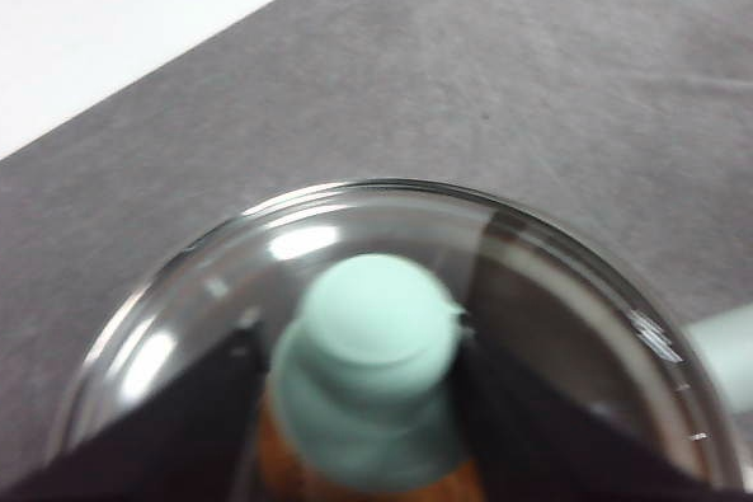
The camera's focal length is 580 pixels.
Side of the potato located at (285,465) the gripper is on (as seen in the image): right
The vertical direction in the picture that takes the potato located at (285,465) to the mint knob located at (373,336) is up.
